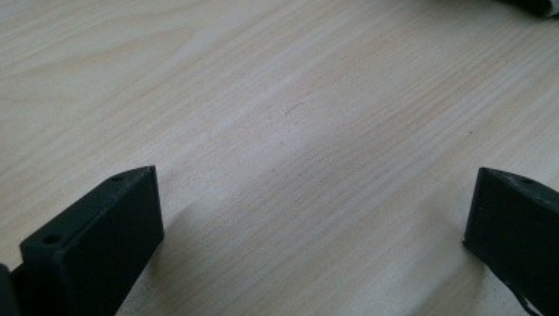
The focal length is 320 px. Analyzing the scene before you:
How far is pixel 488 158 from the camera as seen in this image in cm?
11.0

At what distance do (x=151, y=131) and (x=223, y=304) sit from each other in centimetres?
6.5

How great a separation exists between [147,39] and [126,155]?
2.17 inches

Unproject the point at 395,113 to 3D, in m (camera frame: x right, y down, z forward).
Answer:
(0.043, -0.016, 0.119)

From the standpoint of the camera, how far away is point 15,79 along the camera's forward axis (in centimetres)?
13.1

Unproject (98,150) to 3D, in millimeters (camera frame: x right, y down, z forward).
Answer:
(-64, -3, 115)

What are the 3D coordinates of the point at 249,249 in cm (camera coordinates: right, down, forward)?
(-0.9, 2.8, 9.9)

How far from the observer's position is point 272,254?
9.8 centimetres

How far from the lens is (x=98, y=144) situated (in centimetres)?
11.6

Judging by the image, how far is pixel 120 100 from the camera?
0.125m

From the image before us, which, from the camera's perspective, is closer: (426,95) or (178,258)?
(178,258)

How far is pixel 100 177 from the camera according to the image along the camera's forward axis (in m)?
0.110

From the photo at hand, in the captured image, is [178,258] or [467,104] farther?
[467,104]

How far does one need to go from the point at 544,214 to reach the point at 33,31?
192 millimetres

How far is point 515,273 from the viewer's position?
71 millimetres

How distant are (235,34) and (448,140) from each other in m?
0.095

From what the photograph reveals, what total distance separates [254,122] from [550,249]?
0.090 meters

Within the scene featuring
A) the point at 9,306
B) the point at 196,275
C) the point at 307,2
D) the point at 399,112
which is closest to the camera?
the point at 9,306

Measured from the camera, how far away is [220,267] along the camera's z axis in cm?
9.7

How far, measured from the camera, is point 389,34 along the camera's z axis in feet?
0.446

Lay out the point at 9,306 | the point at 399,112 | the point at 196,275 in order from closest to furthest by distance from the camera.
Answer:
the point at 9,306 → the point at 196,275 → the point at 399,112

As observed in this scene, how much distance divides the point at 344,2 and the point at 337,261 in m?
0.113

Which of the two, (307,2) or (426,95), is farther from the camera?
(307,2)
